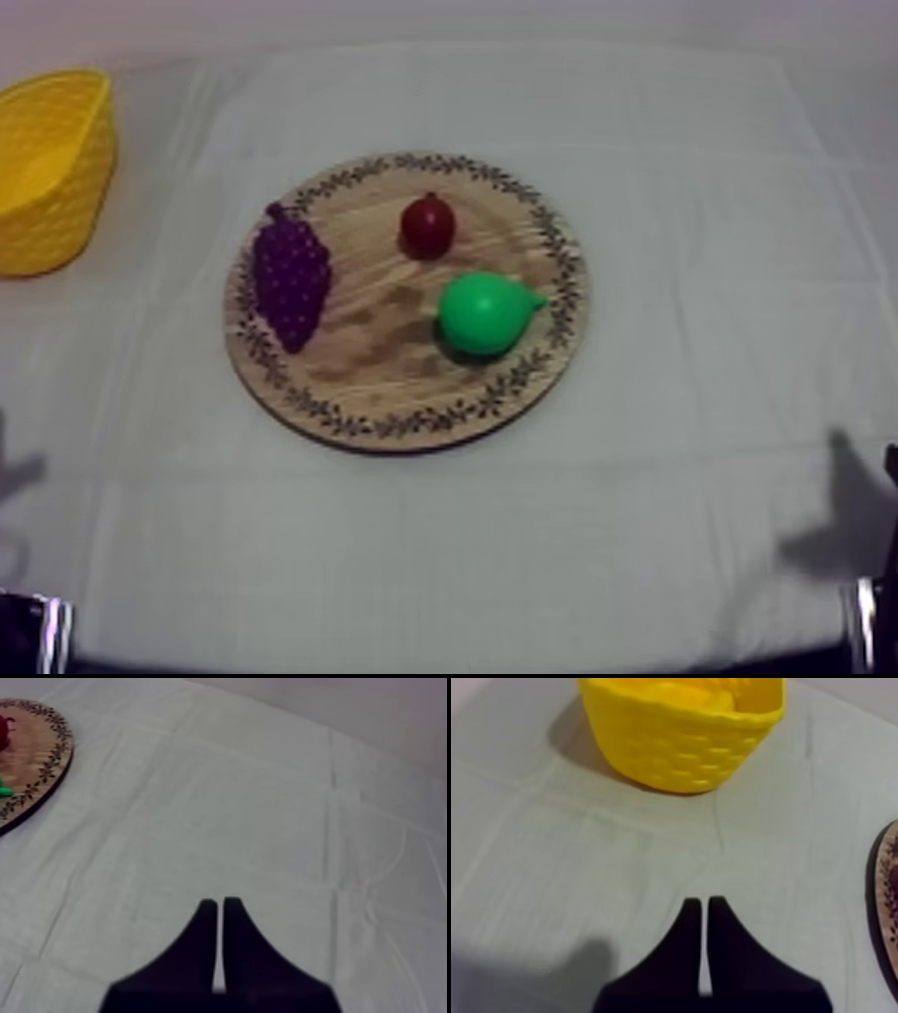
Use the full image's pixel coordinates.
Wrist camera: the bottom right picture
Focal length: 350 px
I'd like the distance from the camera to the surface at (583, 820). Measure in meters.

It's 0.318 m away.

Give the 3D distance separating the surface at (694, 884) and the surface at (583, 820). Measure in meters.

Somewhere around 0.120 m.

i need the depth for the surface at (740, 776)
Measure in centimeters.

Around 38.2 cm.

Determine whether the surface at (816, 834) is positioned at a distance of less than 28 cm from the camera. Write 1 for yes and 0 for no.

0

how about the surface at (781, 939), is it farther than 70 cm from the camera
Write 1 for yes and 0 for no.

0

